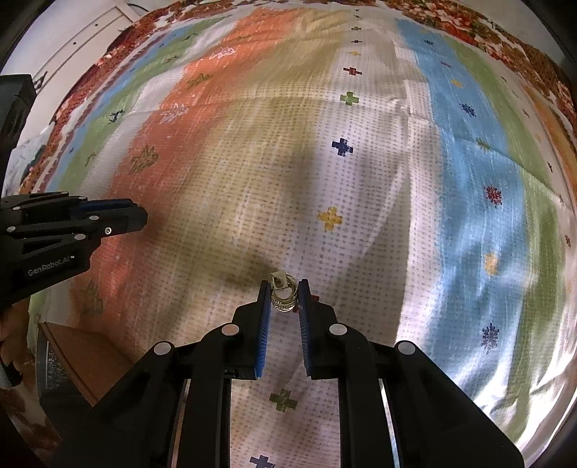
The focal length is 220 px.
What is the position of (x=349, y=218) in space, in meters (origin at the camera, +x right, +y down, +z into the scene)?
(0.039, -0.011, 0.137)

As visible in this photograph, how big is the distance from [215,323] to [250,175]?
10.5 cm

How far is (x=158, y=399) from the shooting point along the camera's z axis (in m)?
0.04

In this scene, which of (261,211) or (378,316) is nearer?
(378,316)

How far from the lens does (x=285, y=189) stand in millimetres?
149

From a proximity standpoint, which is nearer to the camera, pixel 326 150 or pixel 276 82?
pixel 326 150

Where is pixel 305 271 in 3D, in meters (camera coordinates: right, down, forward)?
(0.011, 0.021, 0.131)

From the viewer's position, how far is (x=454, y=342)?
10.2 cm

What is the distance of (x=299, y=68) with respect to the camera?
7.60 inches

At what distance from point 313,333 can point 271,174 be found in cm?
11.3

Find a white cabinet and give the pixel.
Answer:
(83,40)

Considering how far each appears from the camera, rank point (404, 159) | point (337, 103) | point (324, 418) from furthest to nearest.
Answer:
point (337, 103)
point (404, 159)
point (324, 418)

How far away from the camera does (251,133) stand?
169mm

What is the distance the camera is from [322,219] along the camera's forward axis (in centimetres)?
13.8

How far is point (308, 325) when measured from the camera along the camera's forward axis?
8.4 cm

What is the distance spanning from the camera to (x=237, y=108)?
18.2 centimetres

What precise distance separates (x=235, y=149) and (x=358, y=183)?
99 millimetres

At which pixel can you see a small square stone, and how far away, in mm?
(279, 279), 125 mm

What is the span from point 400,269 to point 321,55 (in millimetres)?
252
